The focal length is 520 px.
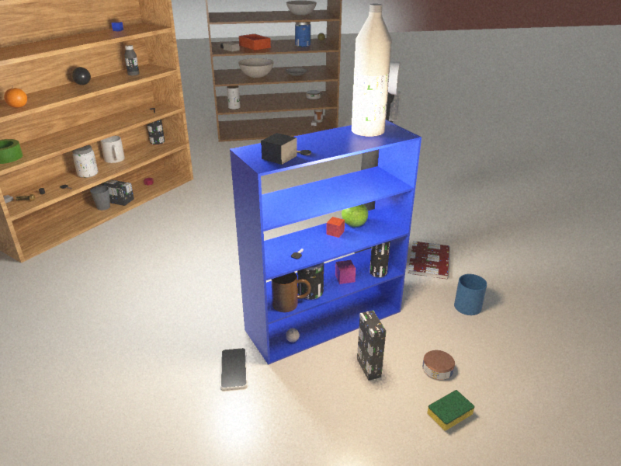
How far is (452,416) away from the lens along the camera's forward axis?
1271 mm

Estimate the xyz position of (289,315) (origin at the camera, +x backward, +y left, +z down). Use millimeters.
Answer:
(-1410, 56, 224)

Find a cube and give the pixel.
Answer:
(345,272)

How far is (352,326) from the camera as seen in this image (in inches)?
62.36

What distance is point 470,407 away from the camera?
1.295m

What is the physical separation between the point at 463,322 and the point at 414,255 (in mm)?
365

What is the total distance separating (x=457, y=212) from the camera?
2214mm

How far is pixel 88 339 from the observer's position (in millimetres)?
1543

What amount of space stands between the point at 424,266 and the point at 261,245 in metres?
0.793

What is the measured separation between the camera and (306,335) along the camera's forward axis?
1.551 meters

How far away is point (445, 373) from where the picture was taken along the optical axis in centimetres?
139.6

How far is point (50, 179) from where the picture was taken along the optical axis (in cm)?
205.9

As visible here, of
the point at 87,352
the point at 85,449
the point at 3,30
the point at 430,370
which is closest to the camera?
the point at 85,449

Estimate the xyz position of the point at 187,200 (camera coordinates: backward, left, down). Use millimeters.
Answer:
(-2296, 544, -142)

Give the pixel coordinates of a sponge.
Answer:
[450, 410]

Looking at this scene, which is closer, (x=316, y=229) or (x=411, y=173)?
(x=411, y=173)

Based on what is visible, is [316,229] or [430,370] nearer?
[430,370]

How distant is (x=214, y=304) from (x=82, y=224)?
2.546ft

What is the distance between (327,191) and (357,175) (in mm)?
132

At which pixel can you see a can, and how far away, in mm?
(438,364), 1412 mm

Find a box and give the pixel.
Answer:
[279,148]
